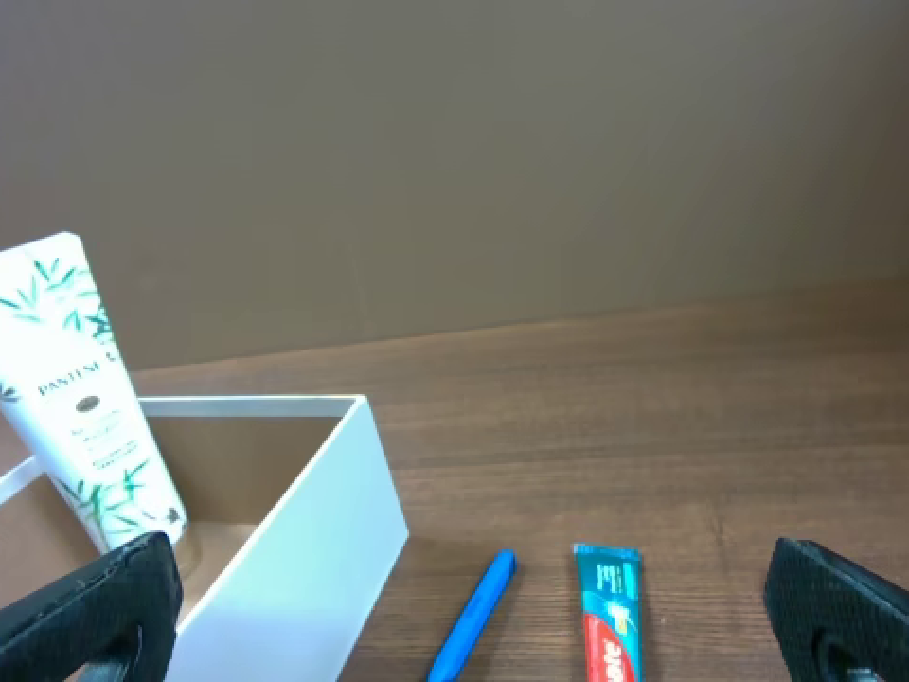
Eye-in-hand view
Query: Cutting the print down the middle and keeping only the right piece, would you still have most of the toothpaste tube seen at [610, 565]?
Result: yes
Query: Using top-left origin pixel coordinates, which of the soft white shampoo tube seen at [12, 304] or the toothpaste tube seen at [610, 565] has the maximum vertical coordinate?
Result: the toothpaste tube
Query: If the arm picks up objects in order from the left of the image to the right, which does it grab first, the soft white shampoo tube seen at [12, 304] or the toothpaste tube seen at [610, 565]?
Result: the soft white shampoo tube
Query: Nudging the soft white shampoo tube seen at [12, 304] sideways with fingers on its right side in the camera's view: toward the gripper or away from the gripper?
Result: away from the gripper
